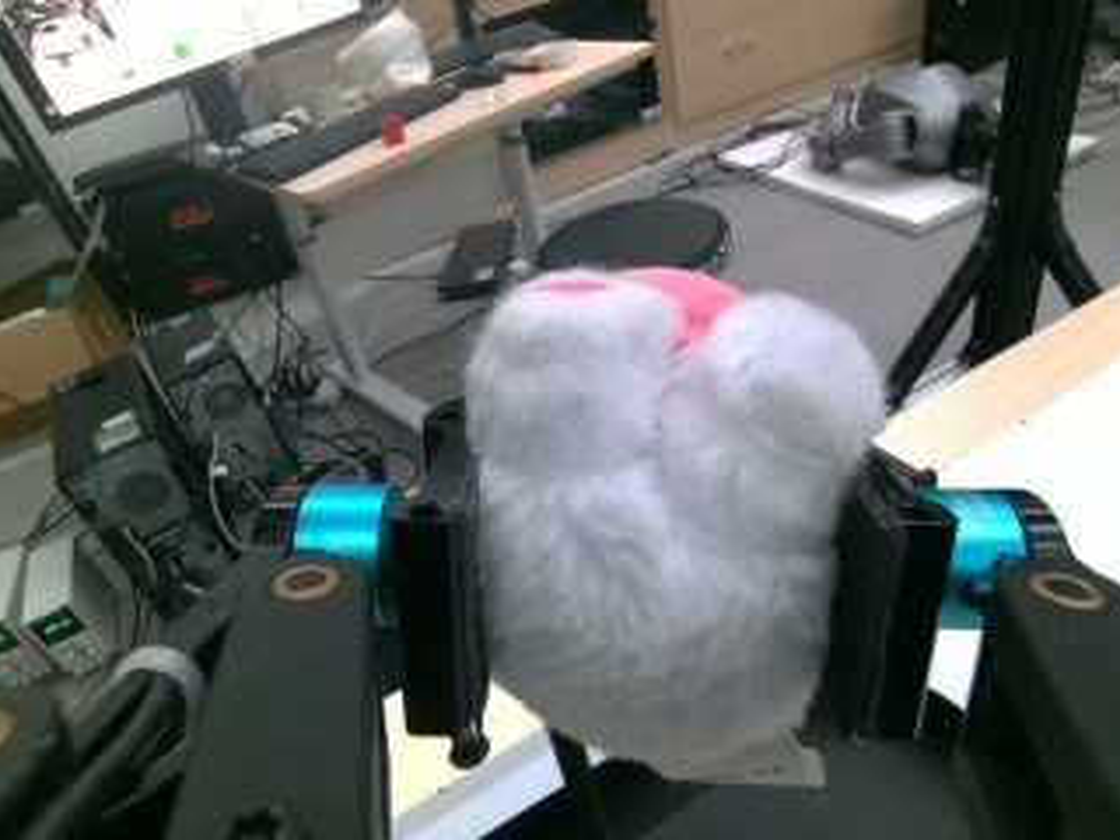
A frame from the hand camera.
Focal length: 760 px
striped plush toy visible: No.
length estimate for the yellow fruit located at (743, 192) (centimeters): Not found.
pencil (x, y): Not visible.
